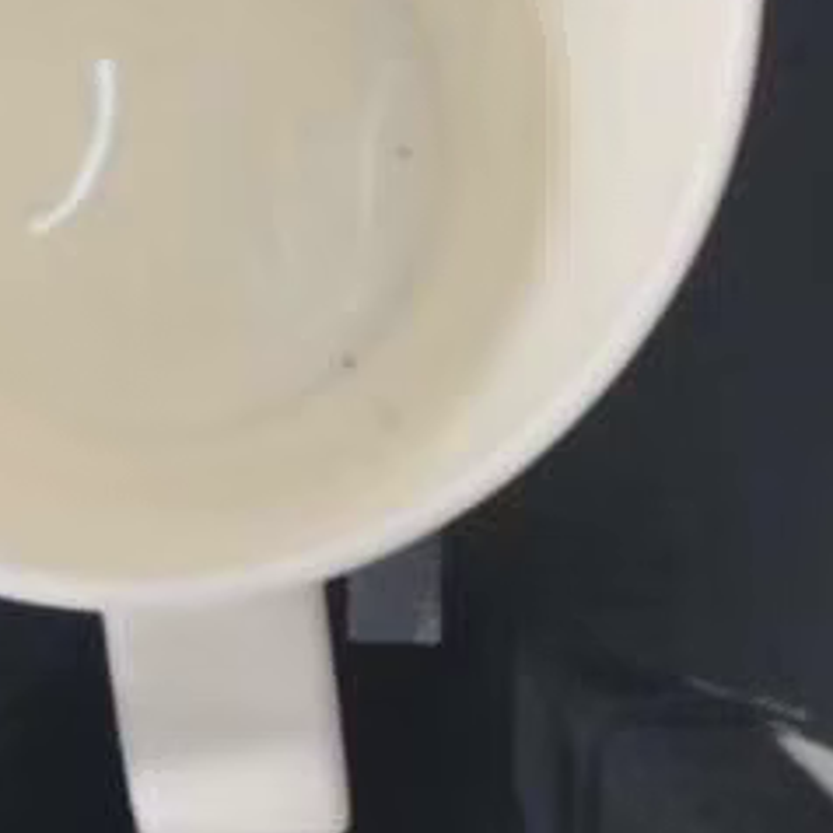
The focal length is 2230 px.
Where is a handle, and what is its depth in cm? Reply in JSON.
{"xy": [225, 729], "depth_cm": 15.1}
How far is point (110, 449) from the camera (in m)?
0.213
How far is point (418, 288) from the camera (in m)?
0.220
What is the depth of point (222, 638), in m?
0.150
